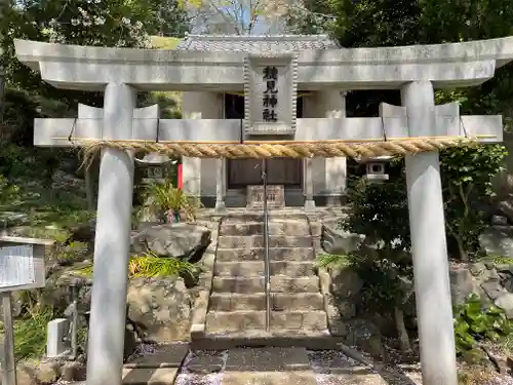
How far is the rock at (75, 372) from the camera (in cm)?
537.9
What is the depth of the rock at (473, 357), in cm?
568.4
